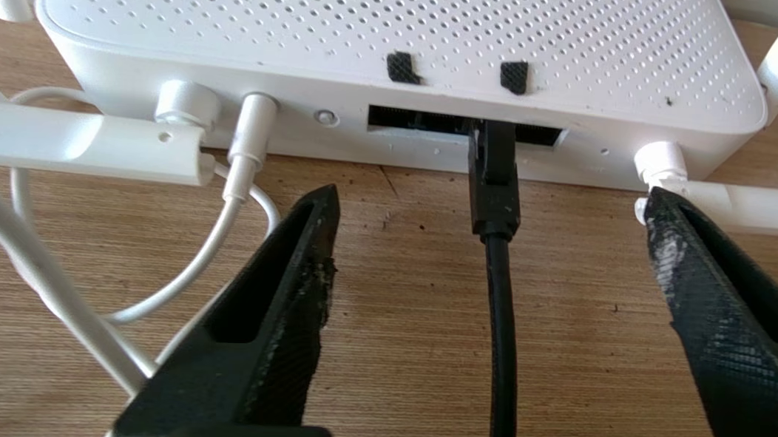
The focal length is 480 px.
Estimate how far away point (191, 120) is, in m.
0.114
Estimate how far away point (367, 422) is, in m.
0.111
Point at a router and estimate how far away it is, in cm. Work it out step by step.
Position in the image: (569, 41)
Endpoints: (71, 68), (751, 68)
Apparent size = 751 - 71 = 680 px
Actual size ~ 19.1 cm
Depth = focal length * actual size / apparent size = 480 * 19.1 / 680 = 13.5 cm
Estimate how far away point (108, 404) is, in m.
0.103
